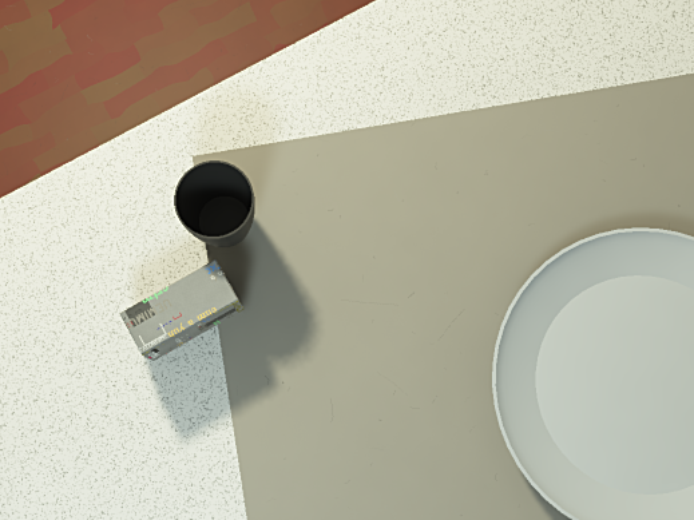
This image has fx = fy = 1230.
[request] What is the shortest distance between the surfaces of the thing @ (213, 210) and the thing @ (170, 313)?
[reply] 10 mm
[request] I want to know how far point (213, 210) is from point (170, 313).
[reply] 93 mm
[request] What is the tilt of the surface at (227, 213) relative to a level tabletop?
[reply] 0°
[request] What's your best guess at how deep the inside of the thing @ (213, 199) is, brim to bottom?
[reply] 71 mm
